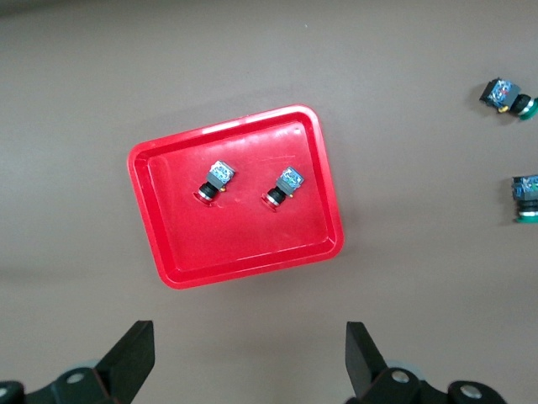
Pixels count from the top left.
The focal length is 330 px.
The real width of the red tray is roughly 32.8 centimeters.
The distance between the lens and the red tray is 58.6 centimeters.
